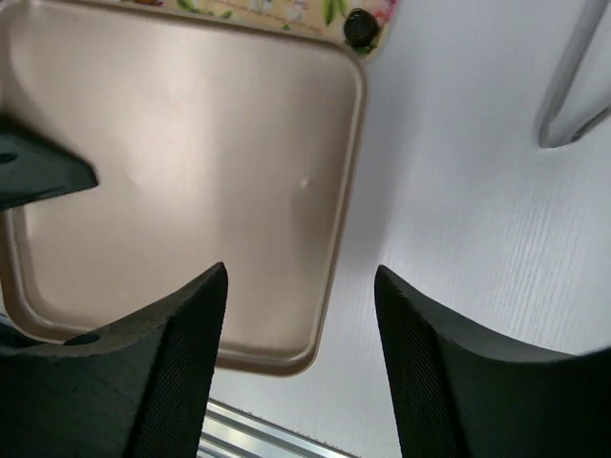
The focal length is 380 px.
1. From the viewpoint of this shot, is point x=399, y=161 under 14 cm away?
no
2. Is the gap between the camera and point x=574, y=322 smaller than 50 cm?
yes
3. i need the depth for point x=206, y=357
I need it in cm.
approximately 12.1 cm
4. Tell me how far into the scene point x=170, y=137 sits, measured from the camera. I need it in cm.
approximately 18.3 cm
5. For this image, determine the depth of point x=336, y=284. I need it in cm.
approximately 34.4 cm
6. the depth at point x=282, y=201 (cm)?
approximately 18.9 cm
